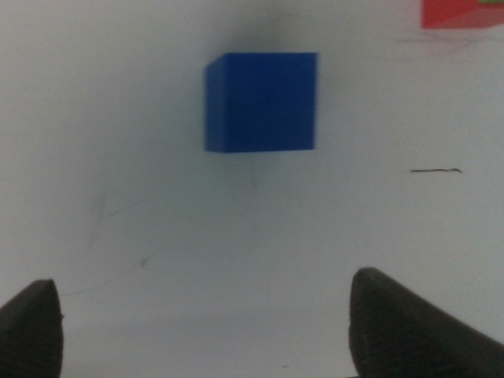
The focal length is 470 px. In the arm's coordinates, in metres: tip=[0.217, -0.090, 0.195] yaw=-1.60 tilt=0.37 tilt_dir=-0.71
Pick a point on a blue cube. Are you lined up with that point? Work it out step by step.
Blue cube: at (264, 102)
Spot straight below the gripper: (134, 219)
Gap right in the picture ~ 0.061 m
Gap up in the picture ~ 0.064 m
Picture right, in the arm's axes = (cos(yaw), sin(yaw)) = (cos(-1.60), sin(-1.60)) = (-0.029, -1.000)
Picture up, in the arm's axes = (-sin(yaw), cos(yaw)) = (1.000, -0.029)
Move = gap right * picture right + gap up * picture up = 0.061 * (-0.029, -1.000) + 0.064 * (1.000, -0.029) = (0.062, -0.063) m
New position = tip + move = (0.217, -0.090) + (0.062, -0.063) = (0.279, -0.153) m
Distance to move = sqrt(0.062**2 + (-0.063)**2) = 0.088 m
Lined up (within 0.02 m)? 0.088 >= 0.02, so no
